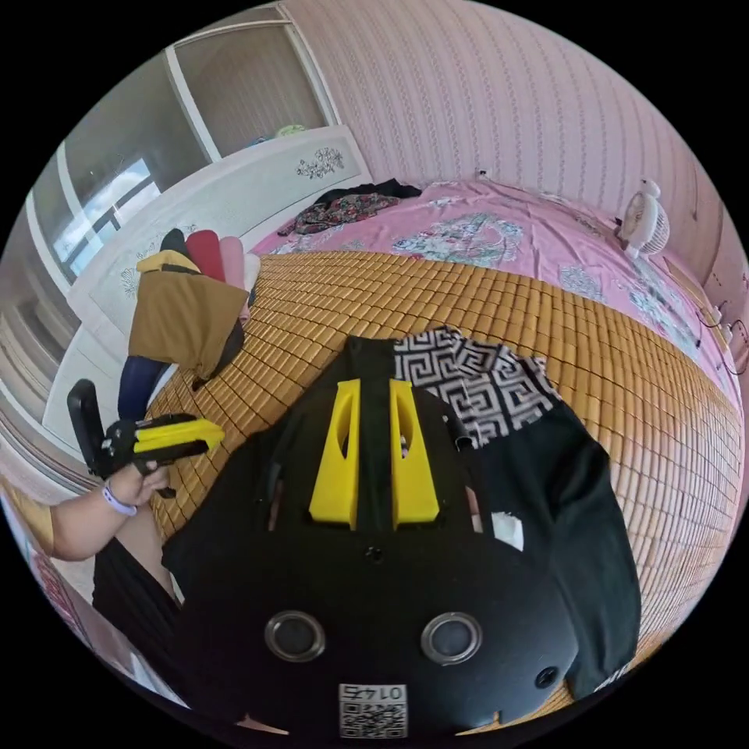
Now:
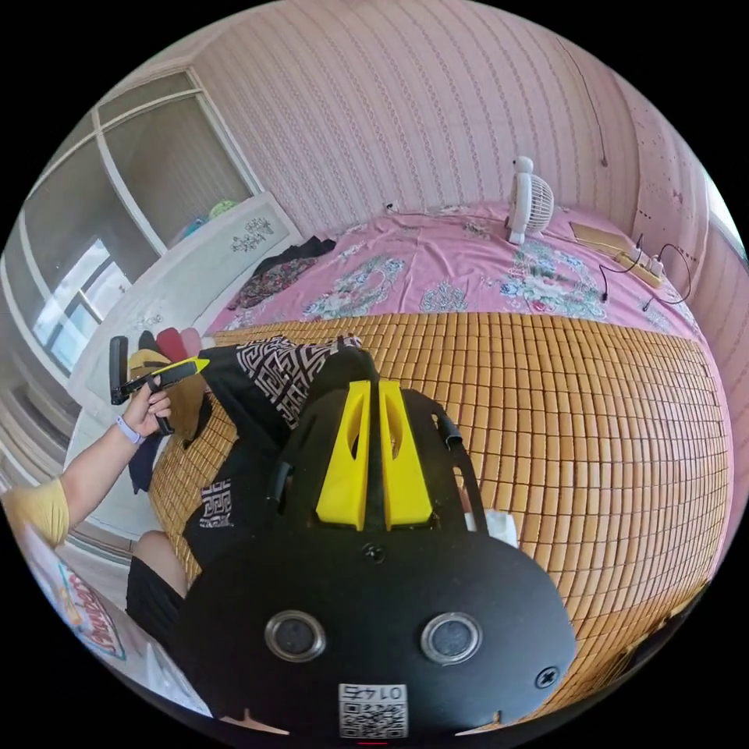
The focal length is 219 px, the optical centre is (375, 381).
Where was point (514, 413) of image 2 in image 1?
[660, 436]
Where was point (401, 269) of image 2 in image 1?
[521, 234]
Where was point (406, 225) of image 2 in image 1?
[507, 194]
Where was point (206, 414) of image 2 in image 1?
[234, 347]
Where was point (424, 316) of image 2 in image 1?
[569, 294]
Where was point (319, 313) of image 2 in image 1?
[419, 251]
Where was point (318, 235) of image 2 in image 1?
[397, 179]
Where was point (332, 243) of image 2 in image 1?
[416, 191]
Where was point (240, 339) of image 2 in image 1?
[294, 264]
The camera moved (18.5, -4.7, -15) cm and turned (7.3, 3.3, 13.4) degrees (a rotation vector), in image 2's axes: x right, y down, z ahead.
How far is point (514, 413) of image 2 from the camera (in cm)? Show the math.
Same point in image 1: (660, 436)
Lens distortion: too large to triangulate
Depth ≈ 29.6 cm
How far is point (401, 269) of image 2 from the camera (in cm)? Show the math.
Same point in image 1: (521, 234)
Lens distortion: too large to triangulate
Depth ≈ 65.0 cm
